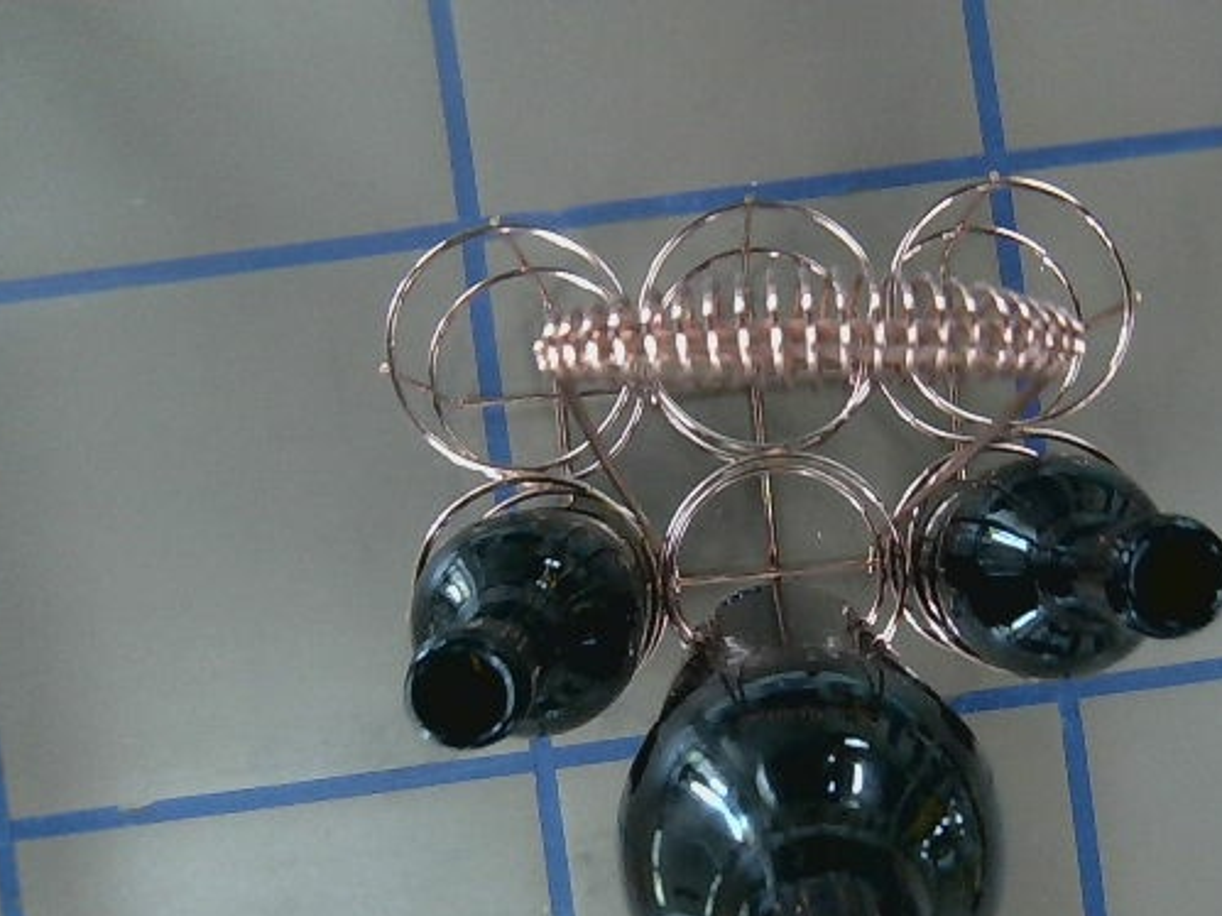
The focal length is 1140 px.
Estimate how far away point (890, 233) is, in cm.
50.7
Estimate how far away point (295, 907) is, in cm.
50.8
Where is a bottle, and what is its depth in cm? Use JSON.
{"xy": [1051, 564], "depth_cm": 32.0}
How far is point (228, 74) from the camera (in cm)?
50.3
